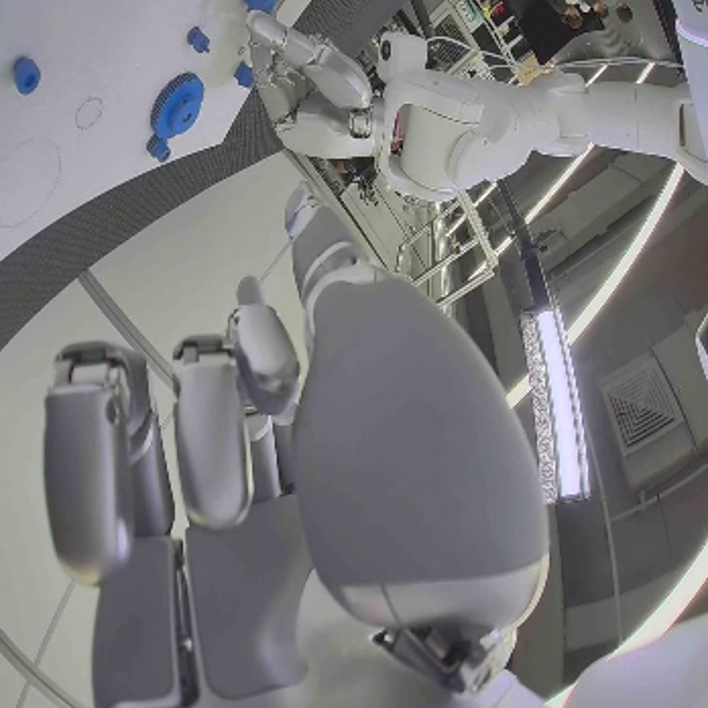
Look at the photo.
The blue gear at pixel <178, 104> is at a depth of 7.2 inches.
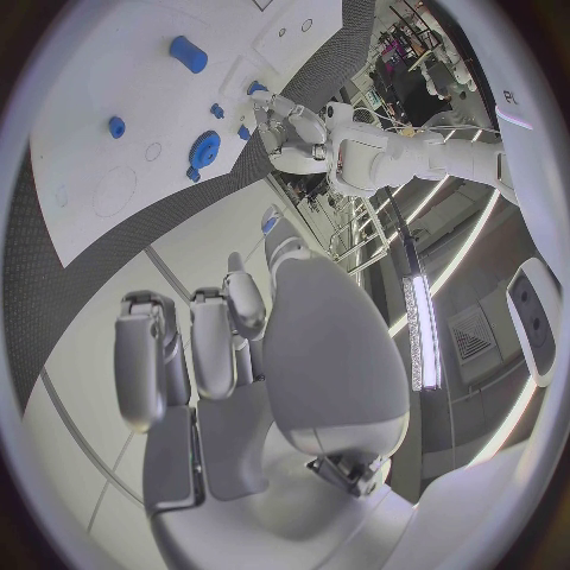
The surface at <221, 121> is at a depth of 8.3 inches.
